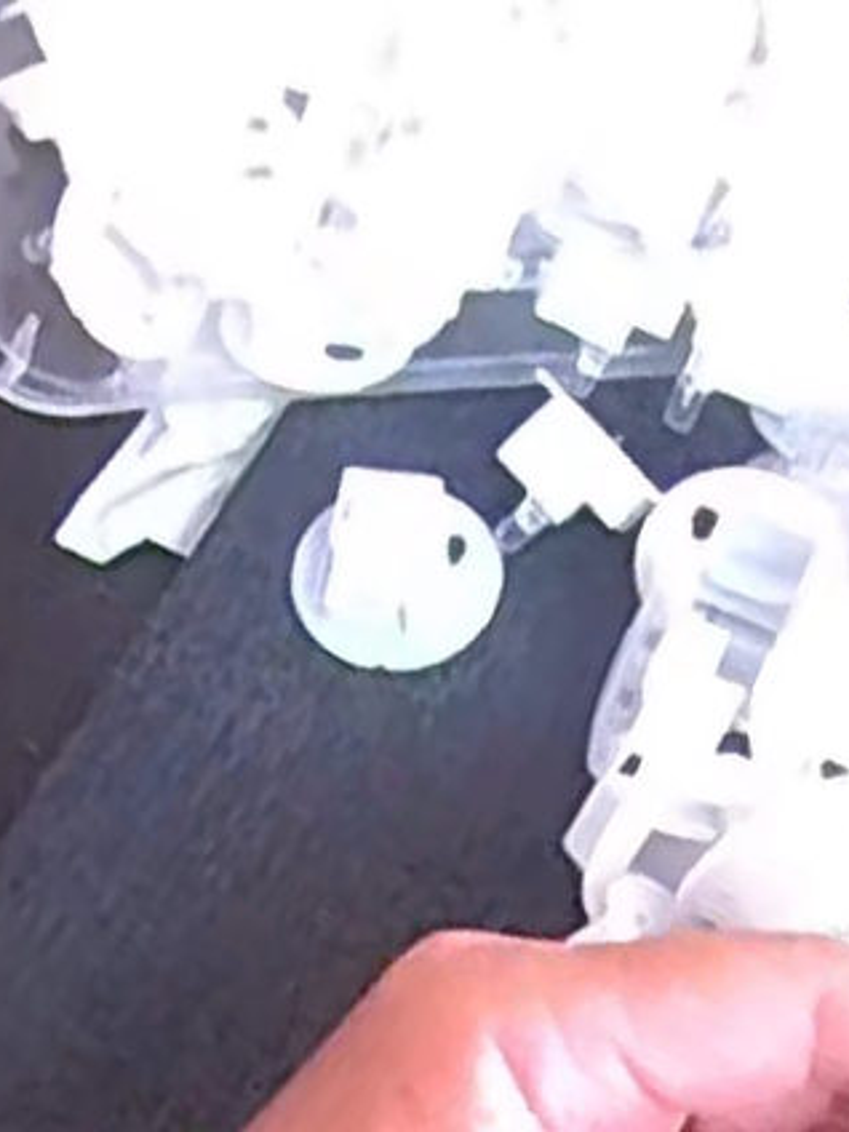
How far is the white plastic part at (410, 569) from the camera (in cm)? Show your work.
Endpoints: (290, 569), (504, 569)
Physical size ~ 3.4 cm
Size in pixels = 504 - 290 = 214 px
Focal length ~ 1920 px
Distance = focal length * physical size / size in pixels = 1920 * 3.4 / 214 = 30.5 cm
